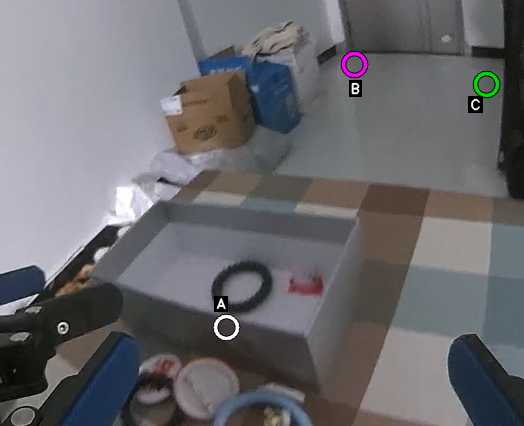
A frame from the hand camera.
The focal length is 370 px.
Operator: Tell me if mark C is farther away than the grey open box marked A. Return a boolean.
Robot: true
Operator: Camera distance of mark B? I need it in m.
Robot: 2.22
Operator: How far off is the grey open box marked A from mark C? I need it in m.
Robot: 1.94
